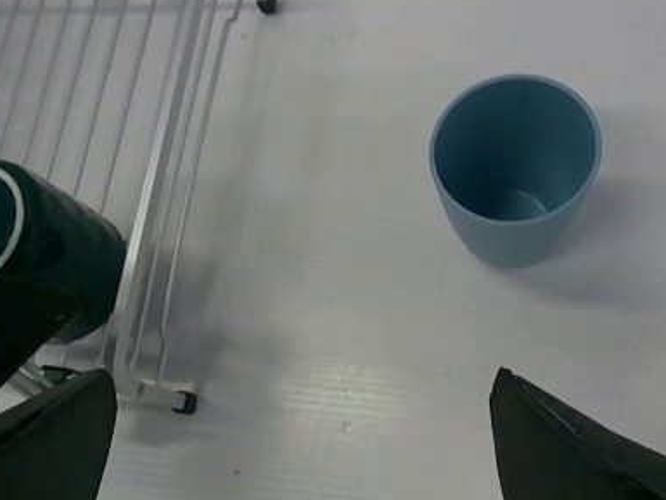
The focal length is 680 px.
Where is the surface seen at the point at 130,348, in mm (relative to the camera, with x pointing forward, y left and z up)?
(428, 129, -63)

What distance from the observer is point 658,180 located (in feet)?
1.336

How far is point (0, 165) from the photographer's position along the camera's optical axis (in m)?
0.355

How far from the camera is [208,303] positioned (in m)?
0.447

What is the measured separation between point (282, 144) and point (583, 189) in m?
0.227

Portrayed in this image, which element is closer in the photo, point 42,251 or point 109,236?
point 42,251

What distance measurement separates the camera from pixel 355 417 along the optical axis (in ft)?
1.313

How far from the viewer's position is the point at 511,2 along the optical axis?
18.52 inches

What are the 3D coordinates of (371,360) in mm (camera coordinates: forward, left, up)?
(410, -23, -67)

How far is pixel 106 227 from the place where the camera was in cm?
41.4

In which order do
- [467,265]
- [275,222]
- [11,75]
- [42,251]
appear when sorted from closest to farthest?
[42,251] < [467,265] < [275,222] < [11,75]

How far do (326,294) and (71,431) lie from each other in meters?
0.312

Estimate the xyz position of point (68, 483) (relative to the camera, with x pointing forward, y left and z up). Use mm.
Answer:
(120, 49, -43)

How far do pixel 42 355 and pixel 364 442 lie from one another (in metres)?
0.228

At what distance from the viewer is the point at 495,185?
0.413 metres

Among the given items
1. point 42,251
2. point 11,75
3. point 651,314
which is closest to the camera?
point 42,251

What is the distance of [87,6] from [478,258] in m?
0.380

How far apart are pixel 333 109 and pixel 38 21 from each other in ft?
0.903

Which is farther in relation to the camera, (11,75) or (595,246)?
(11,75)

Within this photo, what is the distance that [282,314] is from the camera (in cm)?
43.3

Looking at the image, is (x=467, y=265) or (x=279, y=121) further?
(x=279, y=121)

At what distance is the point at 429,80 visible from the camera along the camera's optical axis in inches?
18.29

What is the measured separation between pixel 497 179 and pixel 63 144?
1.066 ft
